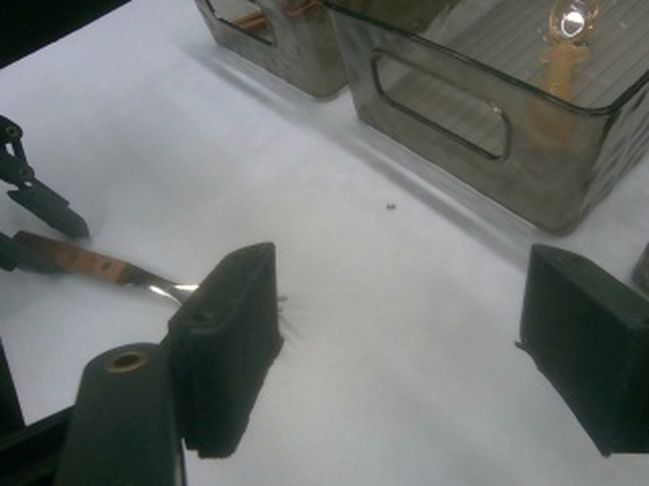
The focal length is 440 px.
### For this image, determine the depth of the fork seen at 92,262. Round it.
0.26 meters.

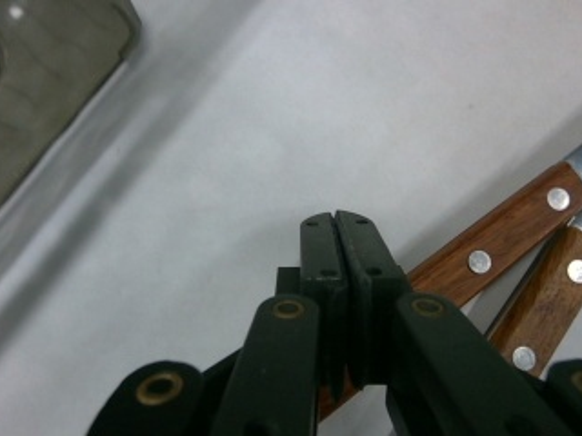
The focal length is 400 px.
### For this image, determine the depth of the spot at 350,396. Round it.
0.09 meters.

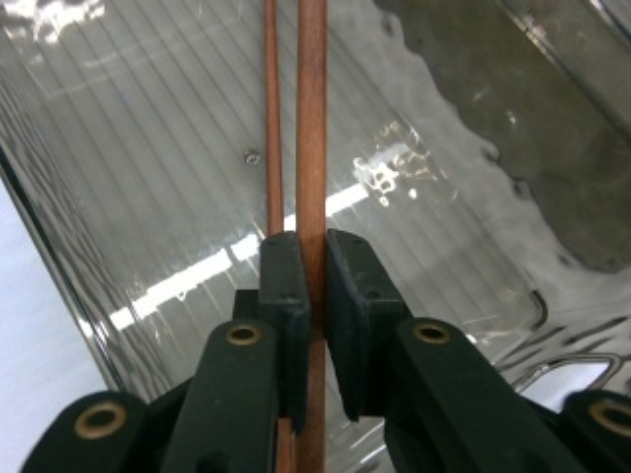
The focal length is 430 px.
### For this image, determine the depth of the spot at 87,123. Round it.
0.18 meters.

